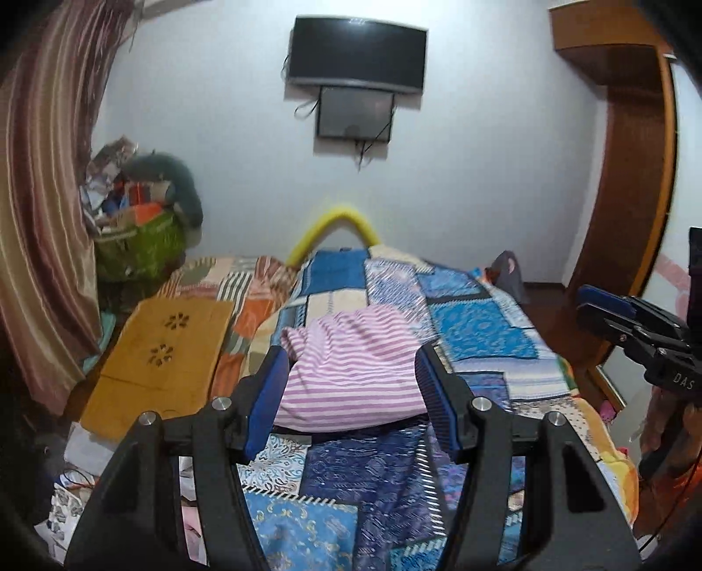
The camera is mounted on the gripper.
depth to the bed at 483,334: 0.62 meters
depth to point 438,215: 1.62 meters
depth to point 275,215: 1.51 meters
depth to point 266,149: 1.31 meters
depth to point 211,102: 1.12 meters
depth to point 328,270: 0.85 meters
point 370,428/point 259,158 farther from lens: Point 259,158
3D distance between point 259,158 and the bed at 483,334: 1.39 meters
